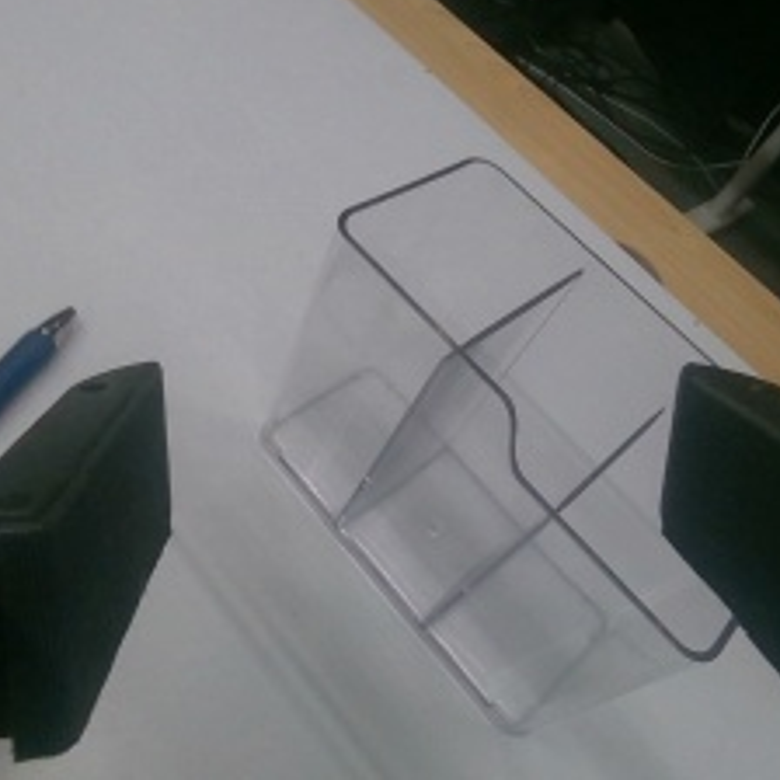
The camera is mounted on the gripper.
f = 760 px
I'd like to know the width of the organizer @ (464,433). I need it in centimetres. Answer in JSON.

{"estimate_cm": 12.1}

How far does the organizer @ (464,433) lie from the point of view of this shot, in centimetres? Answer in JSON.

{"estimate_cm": 17.8}

